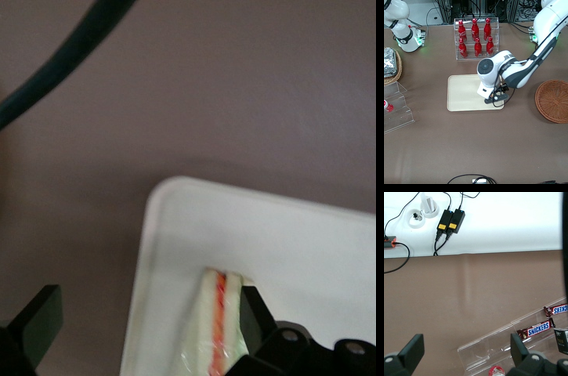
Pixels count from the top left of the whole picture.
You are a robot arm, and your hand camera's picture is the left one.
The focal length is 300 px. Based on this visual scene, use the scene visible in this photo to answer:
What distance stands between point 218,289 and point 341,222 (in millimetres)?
121

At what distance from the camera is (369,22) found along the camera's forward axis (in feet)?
0.79

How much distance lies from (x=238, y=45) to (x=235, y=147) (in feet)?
0.28

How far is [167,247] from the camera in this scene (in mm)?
292

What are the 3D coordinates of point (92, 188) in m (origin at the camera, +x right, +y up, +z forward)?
(-0.095, 0.000, 0.300)

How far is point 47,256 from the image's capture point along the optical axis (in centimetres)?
32.0

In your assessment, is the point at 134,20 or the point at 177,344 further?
the point at 177,344

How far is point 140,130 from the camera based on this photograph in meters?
0.28

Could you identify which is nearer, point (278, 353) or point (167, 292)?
point (278, 353)

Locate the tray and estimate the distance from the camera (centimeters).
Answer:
[315,250], 26.9 centimeters

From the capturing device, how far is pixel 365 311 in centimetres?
26.8

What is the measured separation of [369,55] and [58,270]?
35.0 centimetres

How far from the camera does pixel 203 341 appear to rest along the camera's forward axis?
25.7 centimetres

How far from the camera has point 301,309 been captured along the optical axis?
278mm

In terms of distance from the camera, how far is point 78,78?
28.8cm

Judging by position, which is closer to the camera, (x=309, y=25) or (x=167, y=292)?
(x=309, y=25)

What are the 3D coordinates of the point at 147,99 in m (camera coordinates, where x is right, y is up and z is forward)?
(-0.038, 0.081, 0.280)

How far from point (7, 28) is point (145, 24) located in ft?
0.47
